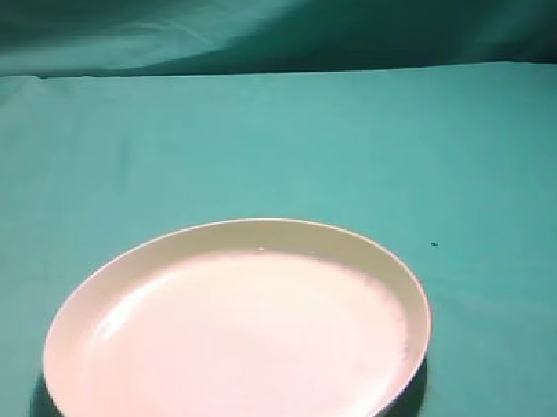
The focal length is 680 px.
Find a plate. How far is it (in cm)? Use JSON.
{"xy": [235, 345], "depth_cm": 35.1}
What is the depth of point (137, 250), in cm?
38.3
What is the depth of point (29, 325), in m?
0.374
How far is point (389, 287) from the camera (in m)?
0.371
